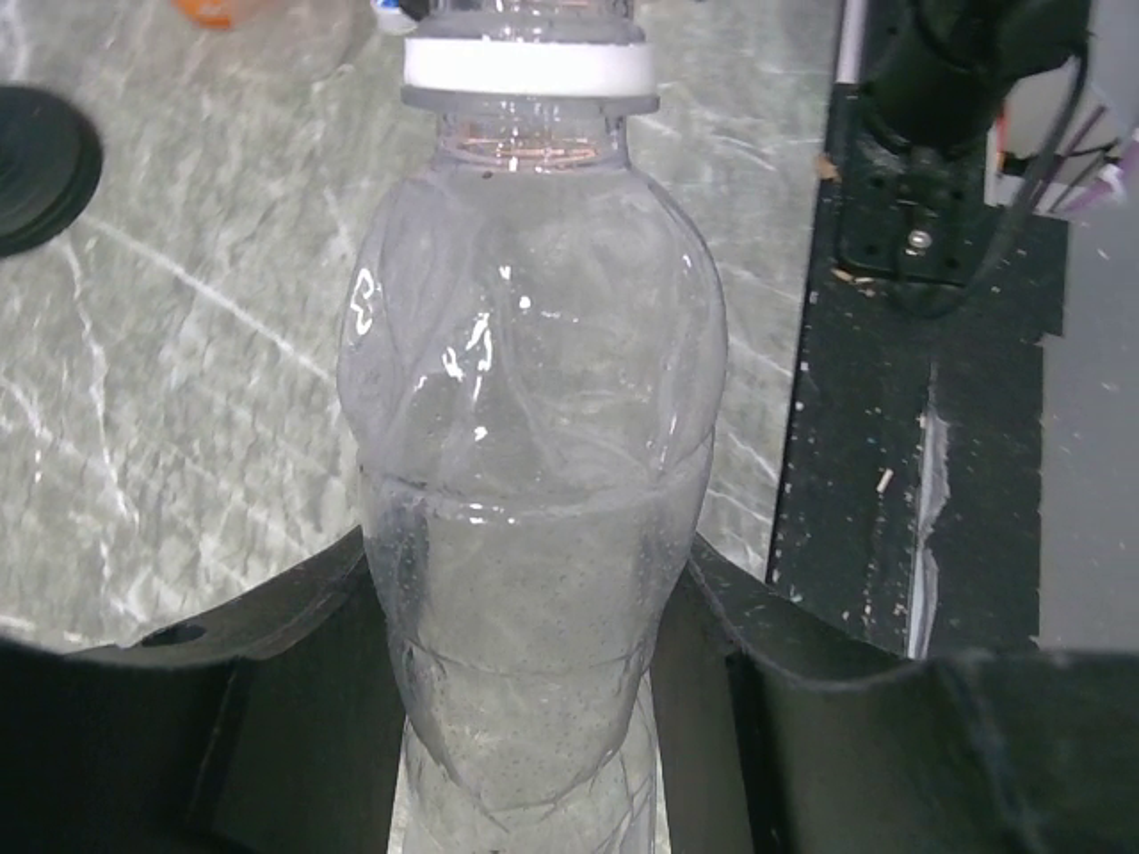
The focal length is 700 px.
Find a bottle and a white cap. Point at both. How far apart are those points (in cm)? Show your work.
Bottle: pixel (536, 338), depth ≈ 8.2 cm
White cap: pixel (481, 66), depth ≈ 7.9 cm
Gap in the image plane ≈ 3.2 cm
Depth gap = 8.2 − 7.9 = 0.3 cm
Distance = √(gap in the image plane² + depth gap²) = √(3.2² + 0.3²) = 3.2 cm
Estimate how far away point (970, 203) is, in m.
0.354
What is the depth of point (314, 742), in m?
0.078
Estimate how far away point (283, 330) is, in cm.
36.3
